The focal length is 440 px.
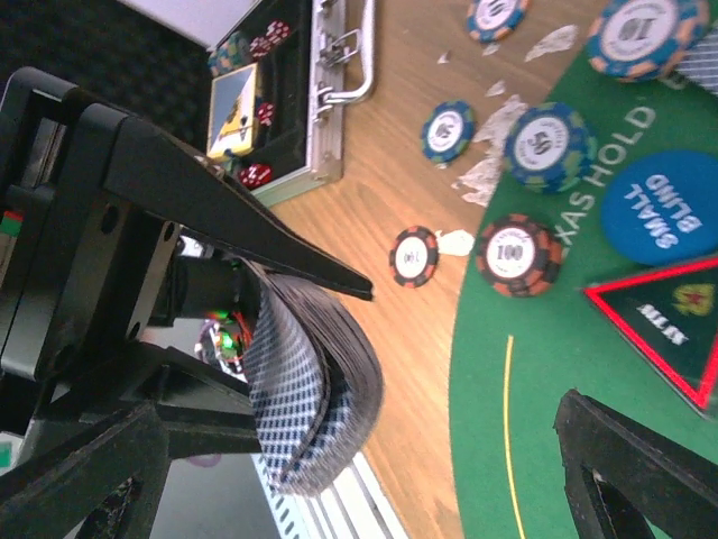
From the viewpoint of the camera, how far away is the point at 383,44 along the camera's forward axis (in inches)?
13.14

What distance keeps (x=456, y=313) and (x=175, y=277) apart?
26.7 centimetres

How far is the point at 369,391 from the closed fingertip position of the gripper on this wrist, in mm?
12

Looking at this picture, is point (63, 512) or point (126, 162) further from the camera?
point (126, 162)

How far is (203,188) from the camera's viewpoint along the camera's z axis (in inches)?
4.36

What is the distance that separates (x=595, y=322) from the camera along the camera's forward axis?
0.652ft

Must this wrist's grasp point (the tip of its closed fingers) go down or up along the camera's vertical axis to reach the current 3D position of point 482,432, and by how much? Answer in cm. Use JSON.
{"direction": "down", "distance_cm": 5.4}

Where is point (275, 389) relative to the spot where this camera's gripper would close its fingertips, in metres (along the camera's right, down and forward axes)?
(-0.025, 0.000, 0.028)

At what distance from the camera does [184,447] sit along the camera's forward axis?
0.124 metres

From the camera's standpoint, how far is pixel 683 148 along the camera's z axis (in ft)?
0.590

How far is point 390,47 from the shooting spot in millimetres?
327

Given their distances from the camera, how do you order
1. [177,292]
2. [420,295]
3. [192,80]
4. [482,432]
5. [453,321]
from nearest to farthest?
[482,432], [453,321], [420,295], [177,292], [192,80]

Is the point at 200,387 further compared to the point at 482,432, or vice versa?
the point at 482,432

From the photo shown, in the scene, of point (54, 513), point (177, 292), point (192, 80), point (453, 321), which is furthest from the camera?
point (192, 80)

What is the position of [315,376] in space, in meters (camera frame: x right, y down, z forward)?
(-0.011, 0.025, 0.105)

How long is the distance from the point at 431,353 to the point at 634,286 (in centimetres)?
12.2

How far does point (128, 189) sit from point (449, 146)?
0.207m

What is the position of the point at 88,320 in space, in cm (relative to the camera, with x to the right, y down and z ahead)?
(-7.7, 1.4, 12.3)

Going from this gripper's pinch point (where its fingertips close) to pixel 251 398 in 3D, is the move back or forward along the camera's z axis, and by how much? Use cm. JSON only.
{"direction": "forward", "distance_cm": 4.3}

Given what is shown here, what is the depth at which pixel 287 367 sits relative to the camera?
11.8 cm

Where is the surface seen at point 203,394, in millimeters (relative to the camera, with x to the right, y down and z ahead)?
(-56, 44, 156)

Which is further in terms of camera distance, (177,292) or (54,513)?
(177,292)

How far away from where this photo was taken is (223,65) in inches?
18.48

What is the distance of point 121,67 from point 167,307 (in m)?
0.256

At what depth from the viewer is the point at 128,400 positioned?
0.131 metres

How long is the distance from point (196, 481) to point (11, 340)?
453mm

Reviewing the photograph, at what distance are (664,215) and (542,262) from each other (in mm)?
53
